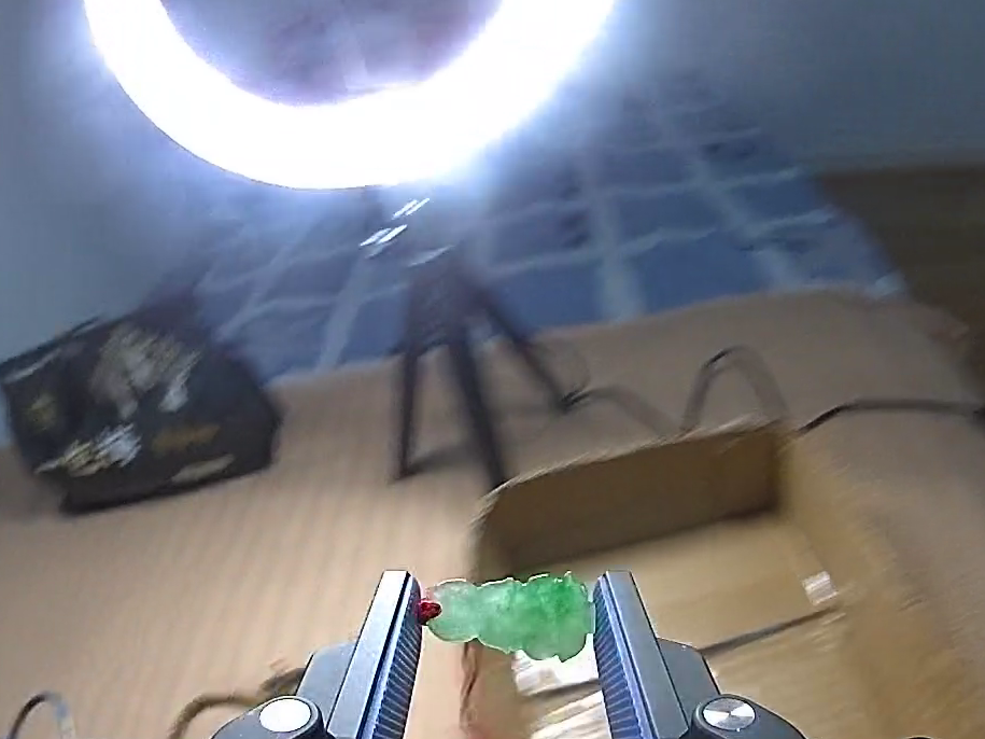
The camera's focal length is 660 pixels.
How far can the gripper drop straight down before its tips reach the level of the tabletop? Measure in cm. about 18.0 cm
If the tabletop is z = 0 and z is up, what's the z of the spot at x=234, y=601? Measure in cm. about 0.0 cm
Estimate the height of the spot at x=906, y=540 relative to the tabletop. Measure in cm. about 0.0 cm
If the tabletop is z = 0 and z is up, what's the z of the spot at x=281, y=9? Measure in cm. about 30.3 cm
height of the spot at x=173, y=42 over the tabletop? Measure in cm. about 30.9 cm
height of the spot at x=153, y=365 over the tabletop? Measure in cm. about 10.8 cm
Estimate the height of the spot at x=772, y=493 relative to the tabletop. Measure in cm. about 2.0 cm
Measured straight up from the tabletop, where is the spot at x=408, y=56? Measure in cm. about 26.2 cm
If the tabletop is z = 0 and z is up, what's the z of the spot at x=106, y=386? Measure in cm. about 10.5 cm
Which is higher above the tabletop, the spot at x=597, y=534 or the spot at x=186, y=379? the spot at x=186, y=379
